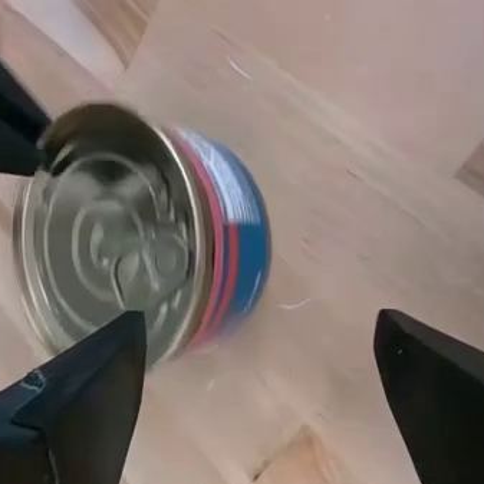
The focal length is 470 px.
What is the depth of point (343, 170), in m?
0.14
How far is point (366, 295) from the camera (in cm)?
14.0
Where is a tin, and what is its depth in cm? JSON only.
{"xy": [147, 244], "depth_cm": 13.4}
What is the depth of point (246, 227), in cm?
14.3
